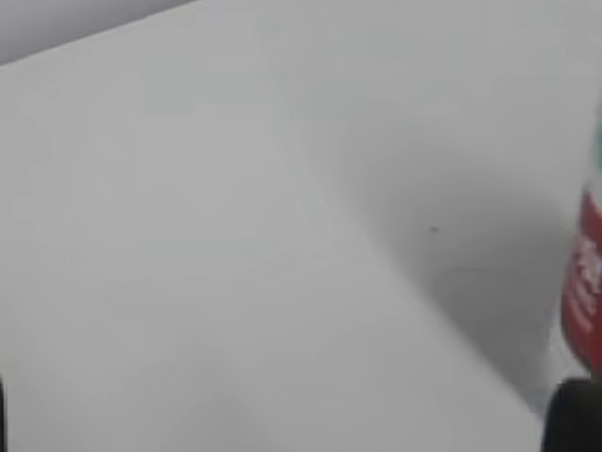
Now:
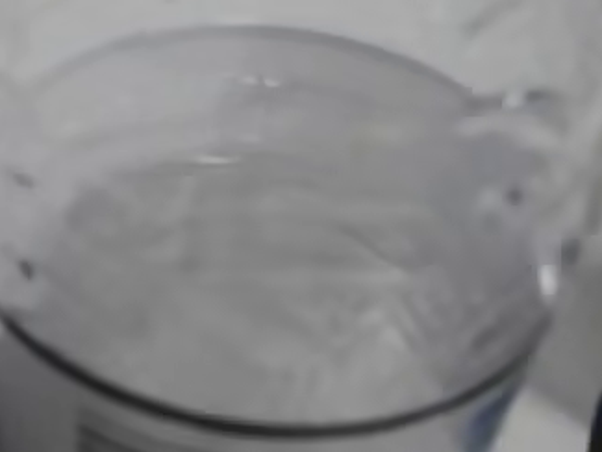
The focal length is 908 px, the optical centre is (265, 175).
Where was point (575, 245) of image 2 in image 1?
out of view
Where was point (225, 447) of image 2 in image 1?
out of view
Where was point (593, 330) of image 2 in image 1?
out of view
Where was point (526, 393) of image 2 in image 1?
out of view
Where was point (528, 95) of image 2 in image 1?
out of view
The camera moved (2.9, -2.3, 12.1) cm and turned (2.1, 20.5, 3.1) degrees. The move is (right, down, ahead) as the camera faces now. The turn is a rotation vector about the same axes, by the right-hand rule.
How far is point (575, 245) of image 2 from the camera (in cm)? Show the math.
Match in image 1: out of view, so can't triangulate
Depth: about 28.7 cm
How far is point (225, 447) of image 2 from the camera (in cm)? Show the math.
Match in image 1: out of view, so can't triangulate
Depth: about 7.8 cm
